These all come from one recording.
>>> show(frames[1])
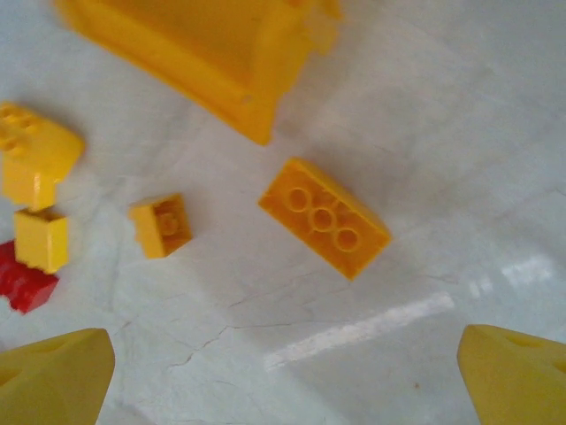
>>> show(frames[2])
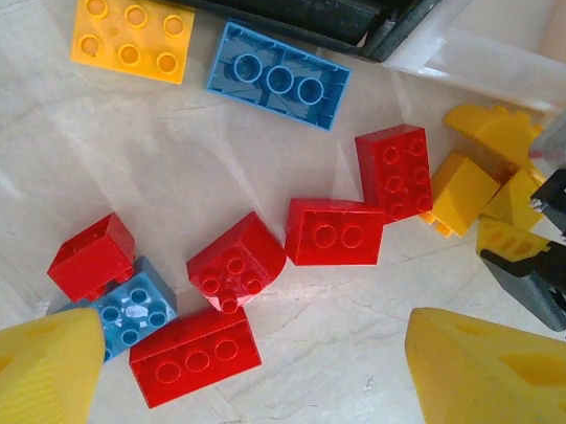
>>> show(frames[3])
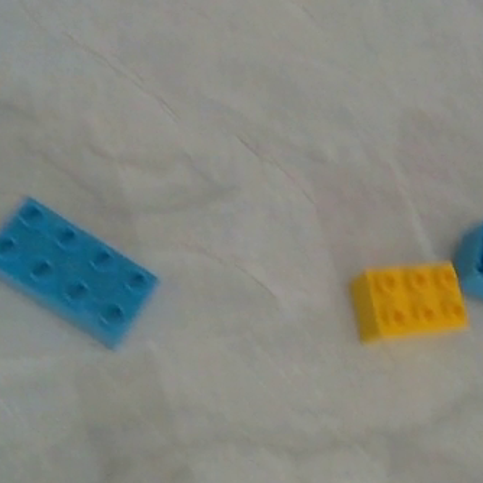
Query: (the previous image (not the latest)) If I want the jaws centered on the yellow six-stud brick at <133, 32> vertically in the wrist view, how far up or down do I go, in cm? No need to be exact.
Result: 5 centimetres up
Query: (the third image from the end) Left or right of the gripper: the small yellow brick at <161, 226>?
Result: left
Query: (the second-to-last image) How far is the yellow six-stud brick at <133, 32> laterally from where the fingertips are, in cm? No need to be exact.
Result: 5 centimetres to the left
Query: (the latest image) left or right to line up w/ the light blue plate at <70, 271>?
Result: left
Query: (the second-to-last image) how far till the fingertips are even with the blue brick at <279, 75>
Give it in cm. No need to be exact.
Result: 13 centimetres
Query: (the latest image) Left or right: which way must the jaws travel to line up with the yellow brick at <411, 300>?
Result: right
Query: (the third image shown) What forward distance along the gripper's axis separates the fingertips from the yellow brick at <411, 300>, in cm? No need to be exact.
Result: 15 centimetres
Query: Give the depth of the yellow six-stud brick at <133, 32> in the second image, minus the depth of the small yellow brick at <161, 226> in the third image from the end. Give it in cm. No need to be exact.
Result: -3 centimetres
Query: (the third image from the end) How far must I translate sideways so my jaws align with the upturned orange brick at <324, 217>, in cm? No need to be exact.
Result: 2 centimetres to the right
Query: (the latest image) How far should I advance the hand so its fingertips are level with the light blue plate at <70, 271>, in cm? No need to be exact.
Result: 12 centimetres
